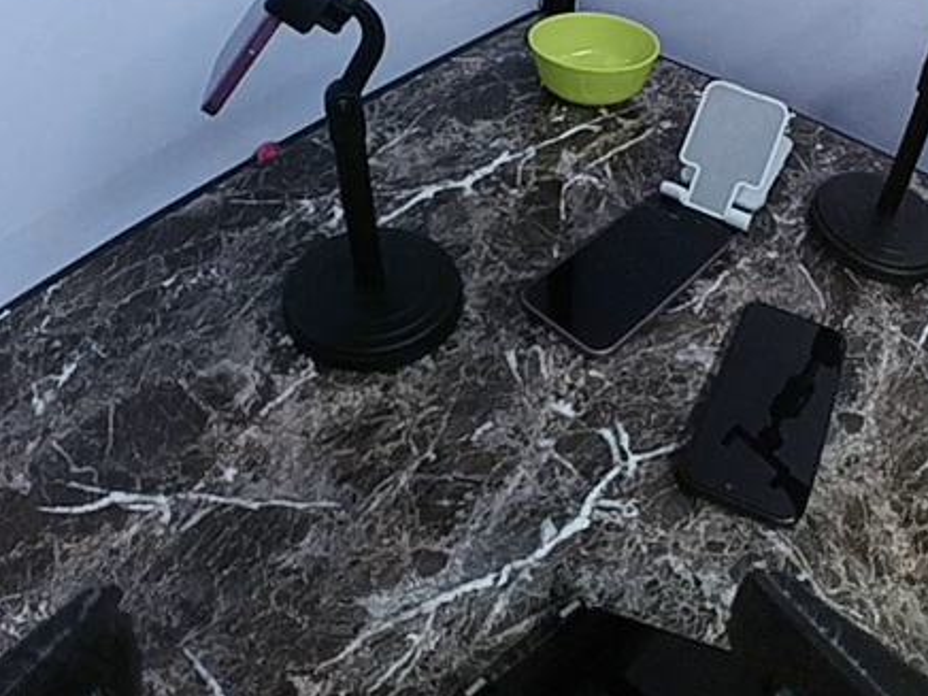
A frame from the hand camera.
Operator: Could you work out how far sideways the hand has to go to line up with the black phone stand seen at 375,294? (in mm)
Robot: left: 32
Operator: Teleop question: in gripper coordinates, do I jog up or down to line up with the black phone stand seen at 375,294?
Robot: down
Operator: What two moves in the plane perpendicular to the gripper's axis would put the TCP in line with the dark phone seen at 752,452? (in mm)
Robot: right: 170; down: 153
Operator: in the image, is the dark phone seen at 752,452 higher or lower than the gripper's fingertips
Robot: higher
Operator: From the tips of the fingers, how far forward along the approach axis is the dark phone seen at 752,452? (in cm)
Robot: 21.0
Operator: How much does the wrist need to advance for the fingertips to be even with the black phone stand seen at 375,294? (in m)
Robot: 0.325
